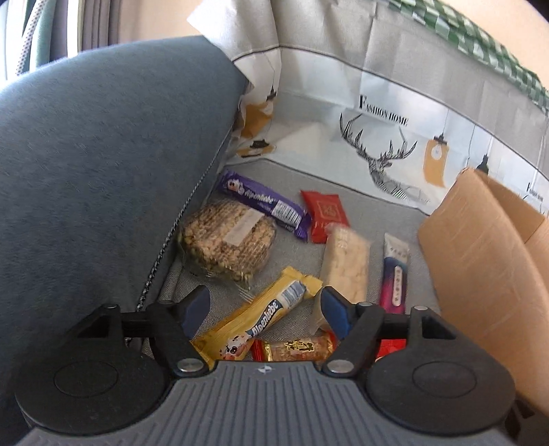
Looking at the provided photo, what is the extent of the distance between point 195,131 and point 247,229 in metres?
0.096

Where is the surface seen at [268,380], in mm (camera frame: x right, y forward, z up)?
(0, 54, -37)

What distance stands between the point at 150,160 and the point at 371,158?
0.437 m

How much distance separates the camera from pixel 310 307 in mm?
210

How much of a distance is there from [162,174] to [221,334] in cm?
11.2

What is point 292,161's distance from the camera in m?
0.367

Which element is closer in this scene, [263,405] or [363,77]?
[263,405]

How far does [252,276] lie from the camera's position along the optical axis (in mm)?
210

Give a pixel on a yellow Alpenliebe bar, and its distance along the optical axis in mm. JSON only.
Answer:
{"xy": [260, 319], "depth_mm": 173}

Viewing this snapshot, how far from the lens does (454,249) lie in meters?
0.238

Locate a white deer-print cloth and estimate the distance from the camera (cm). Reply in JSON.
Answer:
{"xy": [377, 137], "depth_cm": 46.4}

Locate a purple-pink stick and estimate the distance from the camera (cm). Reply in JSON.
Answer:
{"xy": [394, 274], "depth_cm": 25.0}

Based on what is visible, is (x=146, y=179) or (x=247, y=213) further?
(x=247, y=213)

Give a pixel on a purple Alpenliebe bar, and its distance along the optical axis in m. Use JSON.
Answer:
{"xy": [260, 202], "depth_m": 0.270}

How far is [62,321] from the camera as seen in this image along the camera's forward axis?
0.068m

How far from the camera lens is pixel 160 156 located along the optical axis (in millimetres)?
140

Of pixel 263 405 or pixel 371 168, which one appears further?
pixel 371 168

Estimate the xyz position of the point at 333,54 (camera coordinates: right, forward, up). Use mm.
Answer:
(120, 372, 317)

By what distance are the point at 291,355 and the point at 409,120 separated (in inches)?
19.99

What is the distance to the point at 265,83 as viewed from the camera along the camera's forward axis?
33.9cm

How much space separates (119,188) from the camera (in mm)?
105

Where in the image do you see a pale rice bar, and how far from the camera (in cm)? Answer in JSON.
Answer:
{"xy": [347, 264], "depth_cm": 22.1}

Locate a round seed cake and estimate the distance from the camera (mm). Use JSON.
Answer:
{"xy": [228, 238], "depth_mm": 214}
